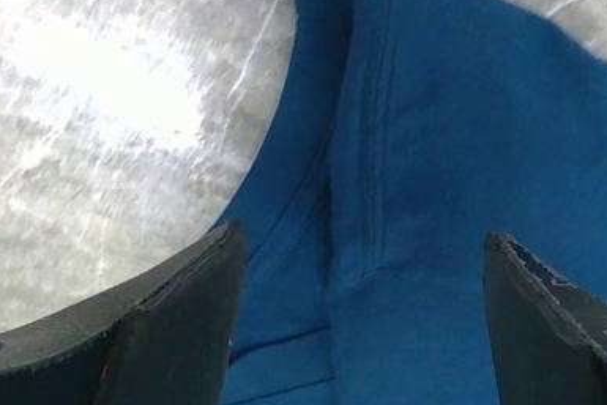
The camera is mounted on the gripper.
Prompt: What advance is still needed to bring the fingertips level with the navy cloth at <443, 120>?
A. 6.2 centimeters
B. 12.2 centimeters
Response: A

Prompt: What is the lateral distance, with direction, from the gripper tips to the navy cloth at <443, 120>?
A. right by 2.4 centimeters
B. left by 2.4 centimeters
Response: A

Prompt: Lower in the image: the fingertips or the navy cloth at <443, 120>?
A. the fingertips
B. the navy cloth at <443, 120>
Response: A

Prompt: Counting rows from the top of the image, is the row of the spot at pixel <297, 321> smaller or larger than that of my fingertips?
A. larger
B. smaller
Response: A

